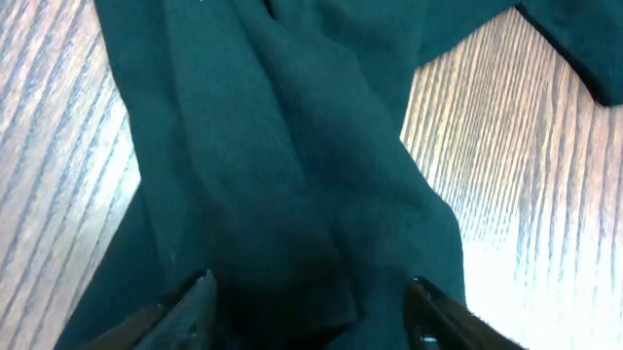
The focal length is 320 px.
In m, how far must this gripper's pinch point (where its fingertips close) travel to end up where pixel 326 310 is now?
0.03

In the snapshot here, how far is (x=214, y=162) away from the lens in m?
0.12

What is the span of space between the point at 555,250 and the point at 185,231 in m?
0.18

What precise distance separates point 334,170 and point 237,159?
0.04 metres

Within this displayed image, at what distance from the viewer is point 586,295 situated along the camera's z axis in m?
0.16

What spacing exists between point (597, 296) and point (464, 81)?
0.13 meters

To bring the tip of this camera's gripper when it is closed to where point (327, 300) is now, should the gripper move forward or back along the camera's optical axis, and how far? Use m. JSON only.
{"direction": "forward", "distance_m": 0.022}

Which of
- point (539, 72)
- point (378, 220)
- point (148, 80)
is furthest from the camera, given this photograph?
point (539, 72)

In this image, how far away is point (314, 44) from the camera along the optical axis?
0.13 metres

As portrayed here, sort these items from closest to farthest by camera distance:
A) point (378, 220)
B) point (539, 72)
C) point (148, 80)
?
1. point (378, 220)
2. point (148, 80)
3. point (539, 72)

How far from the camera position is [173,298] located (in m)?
0.07

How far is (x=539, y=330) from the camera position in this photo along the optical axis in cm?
15.8

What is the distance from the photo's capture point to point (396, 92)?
146 mm

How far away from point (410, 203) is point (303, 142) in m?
0.05

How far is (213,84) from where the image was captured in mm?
121

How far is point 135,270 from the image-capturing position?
0.13 m

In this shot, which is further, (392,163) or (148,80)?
(148,80)

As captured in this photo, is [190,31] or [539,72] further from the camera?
[539,72]

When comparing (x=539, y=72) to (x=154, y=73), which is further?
(x=539, y=72)

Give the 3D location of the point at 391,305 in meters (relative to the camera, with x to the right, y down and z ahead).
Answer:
(0.029, 0.047, 0.114)

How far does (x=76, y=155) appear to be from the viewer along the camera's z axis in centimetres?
14.2

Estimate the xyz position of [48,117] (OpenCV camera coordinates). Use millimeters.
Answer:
(-120, -27, 142)

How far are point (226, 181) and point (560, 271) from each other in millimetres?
175

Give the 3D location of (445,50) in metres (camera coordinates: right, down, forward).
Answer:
(0.071, -0.068, 0.169)

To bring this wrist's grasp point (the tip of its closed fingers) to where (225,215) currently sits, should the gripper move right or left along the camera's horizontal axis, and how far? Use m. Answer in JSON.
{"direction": "left", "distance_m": 0.031}

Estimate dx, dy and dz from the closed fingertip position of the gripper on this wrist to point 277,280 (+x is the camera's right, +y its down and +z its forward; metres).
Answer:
(-0.012, 0.005, 0.021)
